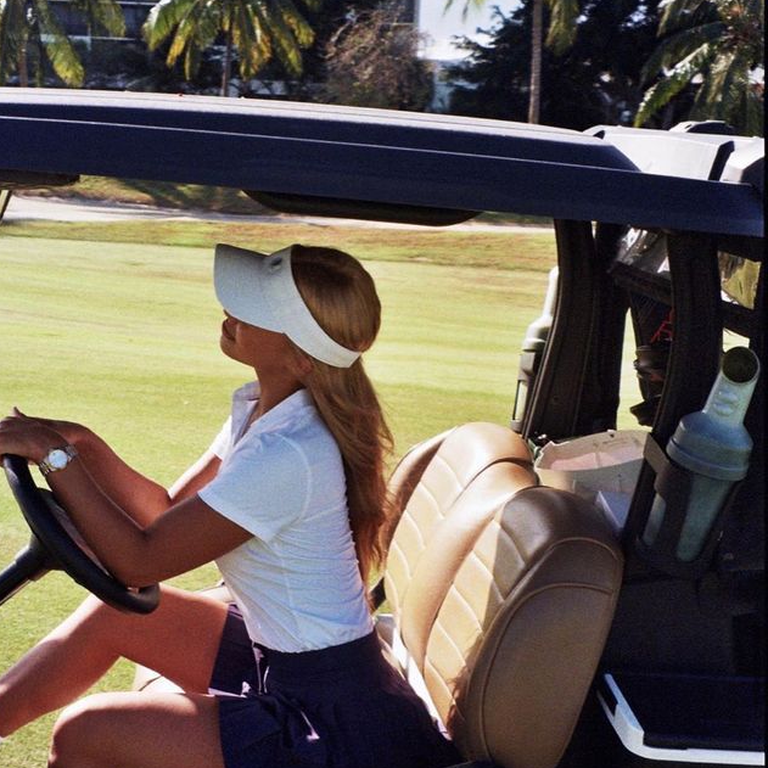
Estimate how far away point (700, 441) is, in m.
1.79
